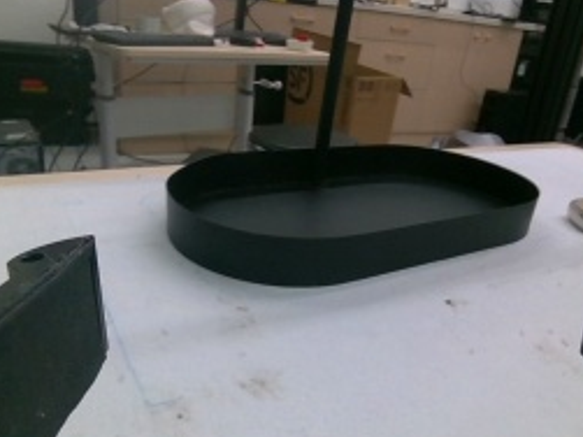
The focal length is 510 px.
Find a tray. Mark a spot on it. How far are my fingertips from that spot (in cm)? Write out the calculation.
Where the fingertips would meet: at (335, 263), depth: about 11.4 cm
Tray: at (286, 217), depth: about 36.7 cm
Ahead = object depth - fingertip depth = 36.7 - 11.4 = 25.3 cm
Right of the fingertips: about -1.4 cm
Down from the fingertips: about -1.7 cm
Straight-line distance = sqrt(ahead^2 + right^2 + down^2) = sqrt(25.3^2 + (-1.4)^2 + (-1.7)^2) = 25.4 cm
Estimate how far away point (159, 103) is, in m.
1.89
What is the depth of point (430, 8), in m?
3.01
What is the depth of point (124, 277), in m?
0.27
